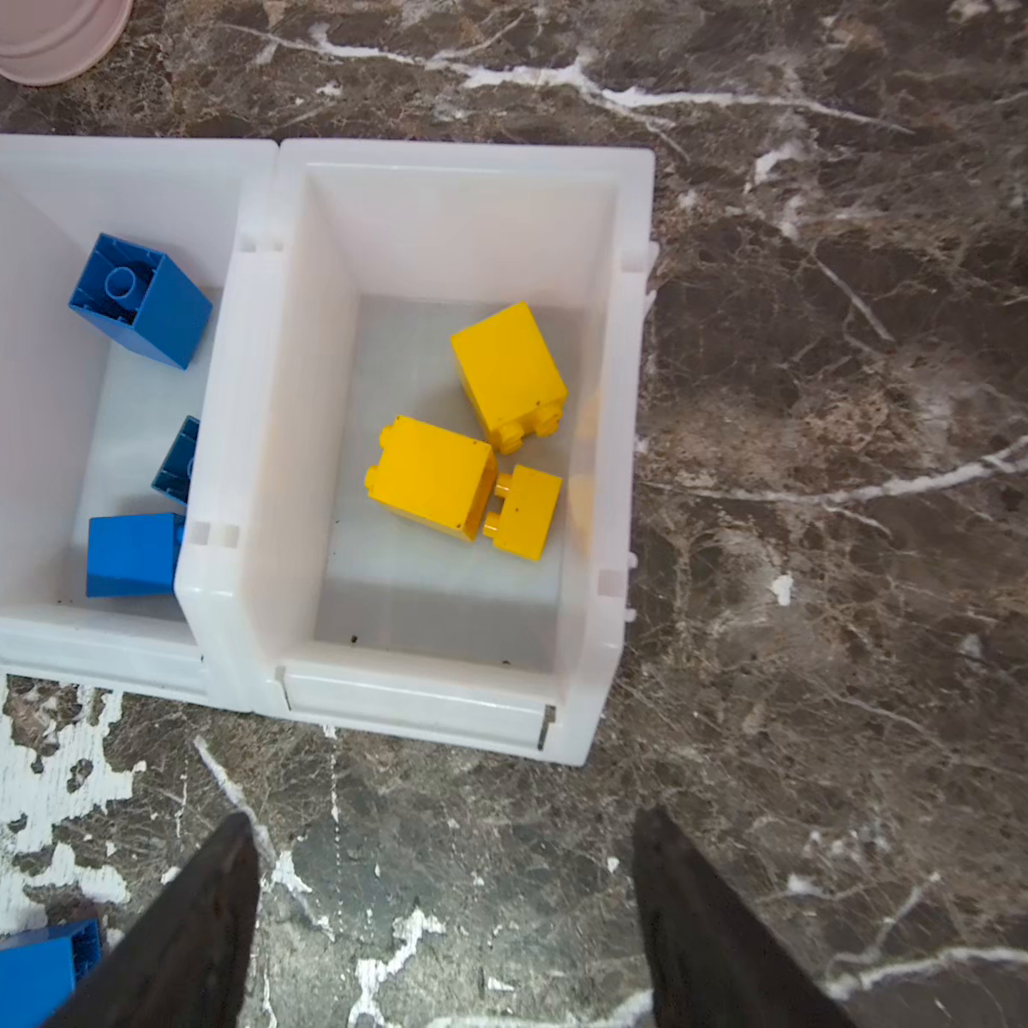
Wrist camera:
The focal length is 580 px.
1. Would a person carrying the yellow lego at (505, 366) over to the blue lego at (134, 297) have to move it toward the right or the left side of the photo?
left
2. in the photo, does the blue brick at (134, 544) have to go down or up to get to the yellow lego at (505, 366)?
up
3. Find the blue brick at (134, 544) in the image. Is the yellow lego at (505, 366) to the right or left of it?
right
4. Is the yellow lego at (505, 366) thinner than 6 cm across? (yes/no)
Yes
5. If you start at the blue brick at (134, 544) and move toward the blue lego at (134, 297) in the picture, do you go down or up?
up
